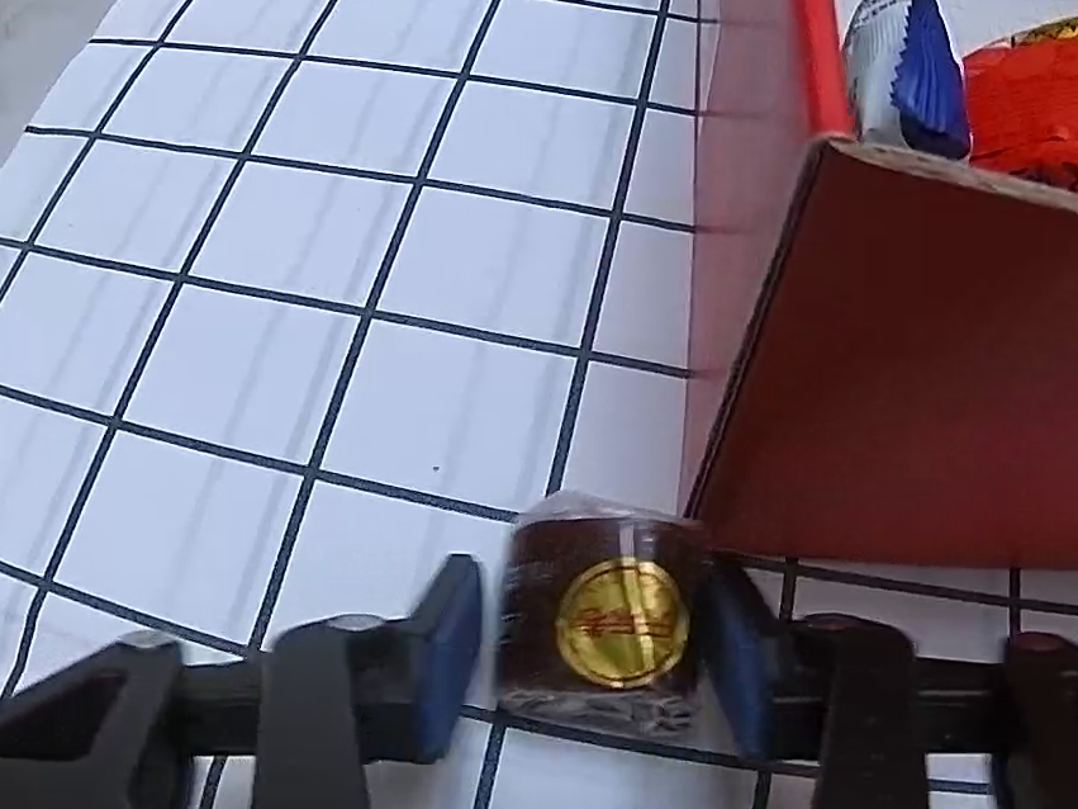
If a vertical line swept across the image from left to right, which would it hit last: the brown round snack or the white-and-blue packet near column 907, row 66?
the white-and-blue packet
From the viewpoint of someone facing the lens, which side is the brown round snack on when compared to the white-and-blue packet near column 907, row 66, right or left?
right
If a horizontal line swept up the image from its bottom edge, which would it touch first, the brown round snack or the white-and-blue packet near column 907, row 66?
the brown round snack
